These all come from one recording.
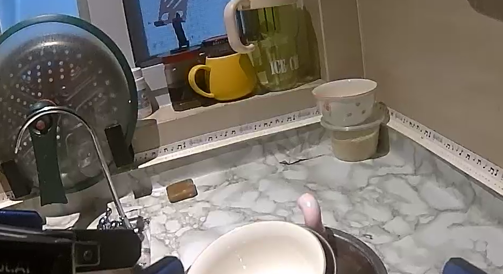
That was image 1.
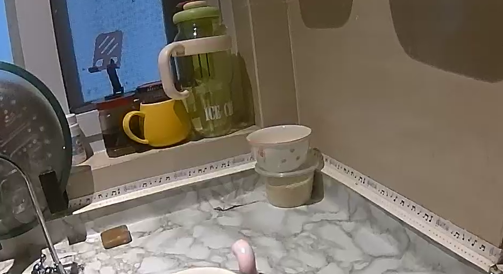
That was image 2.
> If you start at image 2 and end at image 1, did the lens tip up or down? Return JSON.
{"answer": "down"}
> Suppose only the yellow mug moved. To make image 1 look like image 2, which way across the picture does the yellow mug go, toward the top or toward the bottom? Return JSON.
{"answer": "toward the bottom"}
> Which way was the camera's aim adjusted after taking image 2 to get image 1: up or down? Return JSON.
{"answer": "down"}
